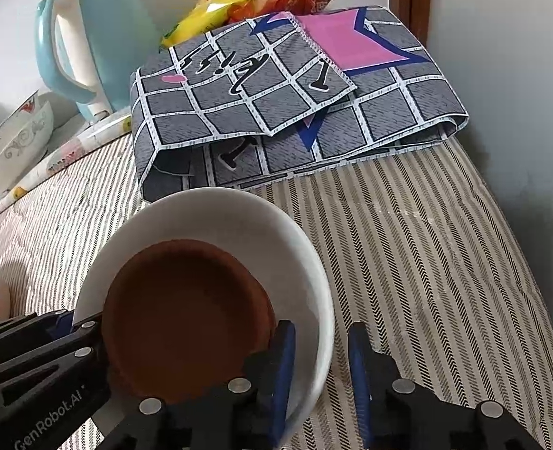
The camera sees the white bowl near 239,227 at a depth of 13 centimetres.
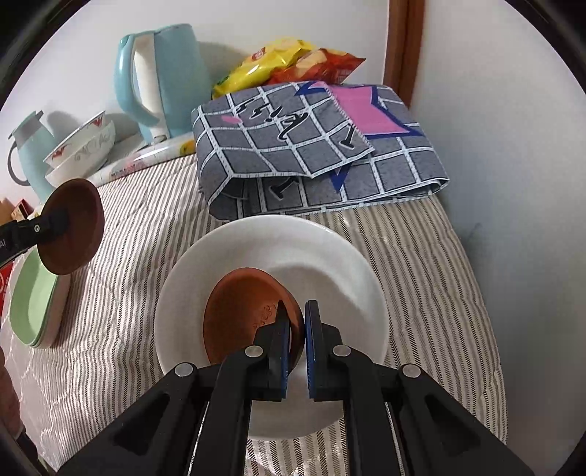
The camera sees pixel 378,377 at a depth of 7 centimetres.
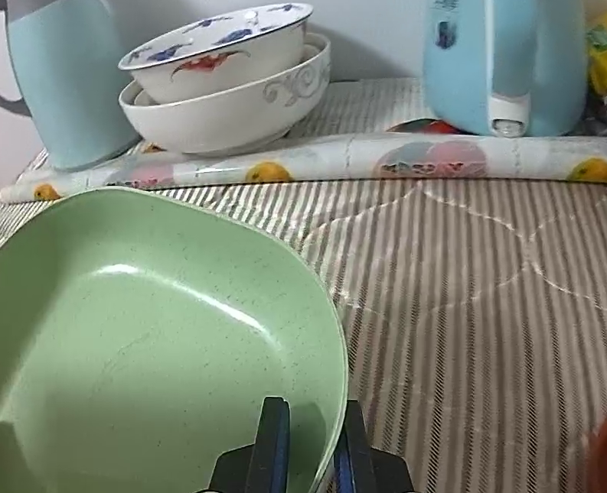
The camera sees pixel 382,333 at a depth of 25 centimetres.
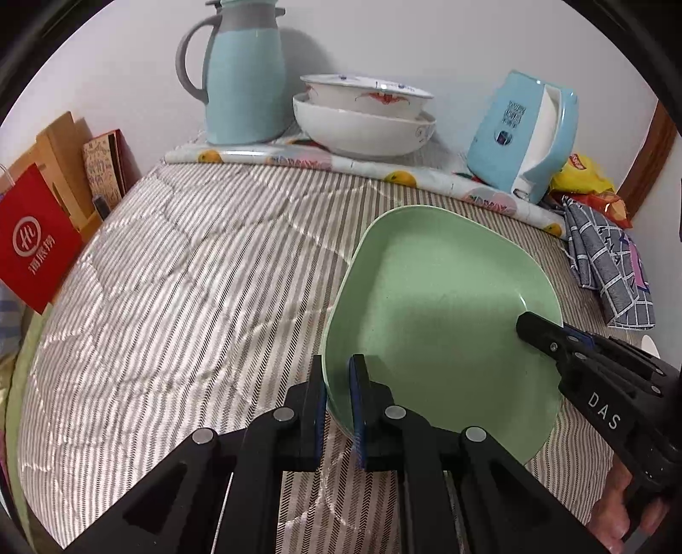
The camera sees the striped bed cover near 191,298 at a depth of 19 centimetres.
